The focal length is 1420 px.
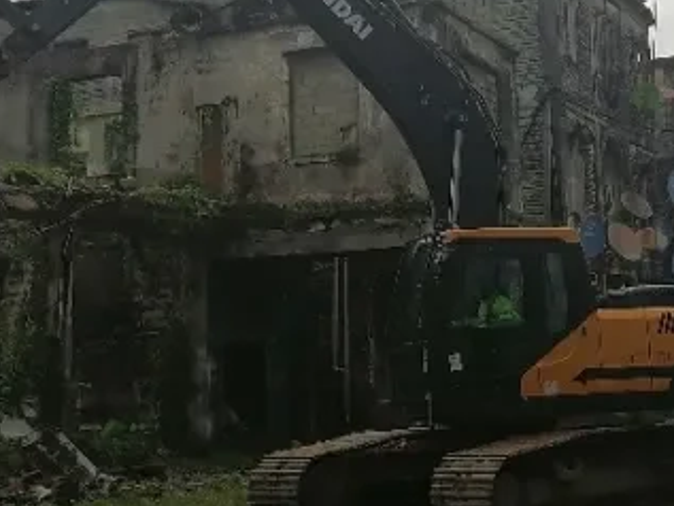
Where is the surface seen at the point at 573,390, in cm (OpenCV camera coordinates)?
(211, 123, 1262)

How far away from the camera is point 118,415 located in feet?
75.4

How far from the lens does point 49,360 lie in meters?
20.6

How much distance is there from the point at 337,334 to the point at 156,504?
8675 millimetres

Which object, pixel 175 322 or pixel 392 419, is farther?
pixel 175 322

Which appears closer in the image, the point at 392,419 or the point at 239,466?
the point at 392,419

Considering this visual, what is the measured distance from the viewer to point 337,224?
23621 mm

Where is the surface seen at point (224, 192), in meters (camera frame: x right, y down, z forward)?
(-2.04, -1.11, 26.21)

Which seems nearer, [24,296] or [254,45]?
[24,296]

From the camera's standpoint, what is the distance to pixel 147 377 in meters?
23.1

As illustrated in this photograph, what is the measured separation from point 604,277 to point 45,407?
1216cm

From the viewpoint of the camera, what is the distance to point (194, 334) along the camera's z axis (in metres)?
23.3

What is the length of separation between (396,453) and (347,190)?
12268mm

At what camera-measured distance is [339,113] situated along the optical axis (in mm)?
25231

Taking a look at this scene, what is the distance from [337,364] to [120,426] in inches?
185

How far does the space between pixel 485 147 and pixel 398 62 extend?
1.29 m

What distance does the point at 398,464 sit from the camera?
42.8 feet

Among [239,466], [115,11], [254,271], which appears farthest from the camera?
[115,11]

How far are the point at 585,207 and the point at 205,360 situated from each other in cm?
937

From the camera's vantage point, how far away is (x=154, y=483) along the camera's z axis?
18308mm

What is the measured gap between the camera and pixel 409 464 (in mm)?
13102

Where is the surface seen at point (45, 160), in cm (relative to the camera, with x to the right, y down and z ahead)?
(-567, -183, 2850)

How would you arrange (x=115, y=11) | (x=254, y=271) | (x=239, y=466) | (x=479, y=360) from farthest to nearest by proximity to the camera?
(x=115, y=11) → (x=254, y=271) → (x=239, y=466) → (x=479, y=360)
